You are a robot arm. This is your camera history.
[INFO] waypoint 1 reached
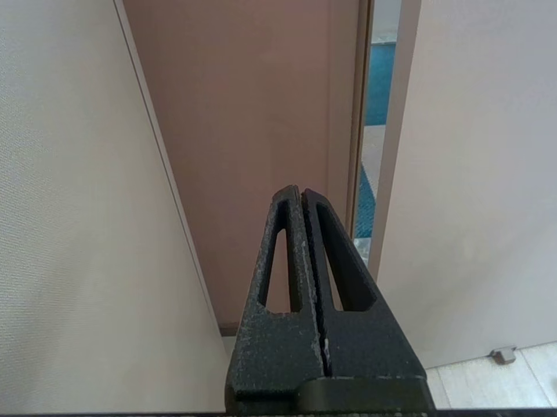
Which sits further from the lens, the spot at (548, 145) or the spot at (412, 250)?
spot at (412, 250)
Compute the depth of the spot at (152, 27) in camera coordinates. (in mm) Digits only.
530
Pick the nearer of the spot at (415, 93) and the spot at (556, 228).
spot at (415, 93)
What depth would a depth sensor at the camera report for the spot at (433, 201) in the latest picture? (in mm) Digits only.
650
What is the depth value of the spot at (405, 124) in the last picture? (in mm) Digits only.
555
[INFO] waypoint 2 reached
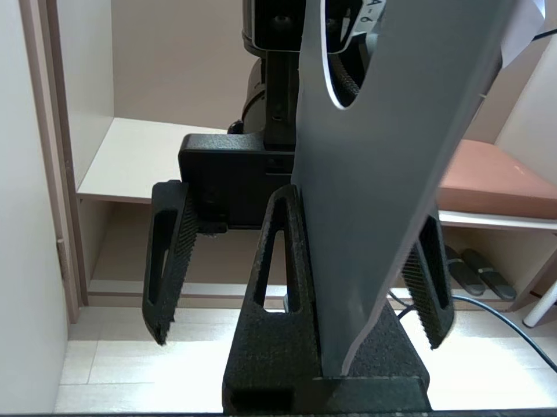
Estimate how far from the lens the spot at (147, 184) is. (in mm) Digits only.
1022
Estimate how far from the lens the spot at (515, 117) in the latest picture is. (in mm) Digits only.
1559
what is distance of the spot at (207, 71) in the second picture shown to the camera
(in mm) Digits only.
1226
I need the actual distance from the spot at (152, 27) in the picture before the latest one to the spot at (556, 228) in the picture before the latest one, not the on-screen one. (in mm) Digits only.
785
